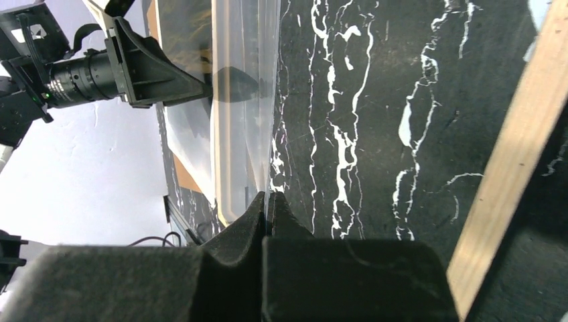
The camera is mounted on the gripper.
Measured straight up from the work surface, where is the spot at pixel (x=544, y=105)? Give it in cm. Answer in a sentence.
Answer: The spot at pixel (x=544, y=105) is 2.0 cm above the work surface.
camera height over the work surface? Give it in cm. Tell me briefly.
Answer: The camera is 16.5 cm above the work surface.
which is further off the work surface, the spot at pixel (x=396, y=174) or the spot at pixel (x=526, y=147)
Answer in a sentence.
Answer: Of the spot at pixel (x=396, y=174) and the spot at pixel (x=526, y=147), the spot at pixel (x=526, y=147) is higher.
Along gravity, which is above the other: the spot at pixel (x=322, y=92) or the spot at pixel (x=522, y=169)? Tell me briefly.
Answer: The one that's higher is the spot at pixel (x=522, y=169).
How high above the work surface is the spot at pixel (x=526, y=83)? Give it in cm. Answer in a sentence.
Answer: Relative to the work surface, the height of the spot at pixel (x=526, y=83) is 1.9 cm.
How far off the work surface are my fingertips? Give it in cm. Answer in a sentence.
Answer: The tool tip's height over the work surface is 9.4 cm.
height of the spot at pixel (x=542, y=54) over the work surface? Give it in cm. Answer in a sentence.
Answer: The spot at pixel (x=542, y=54) is 1.9 cm above the work surface.
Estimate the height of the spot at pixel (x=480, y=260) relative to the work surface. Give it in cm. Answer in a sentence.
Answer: Relative to the work surface, the height of the spot at pixel (x=480, y=260) is 1.9 cm.
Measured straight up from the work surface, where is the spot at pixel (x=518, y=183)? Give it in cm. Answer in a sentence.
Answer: The spot at pixel (x=518, y=183) is 2.1 cm above the work surface.
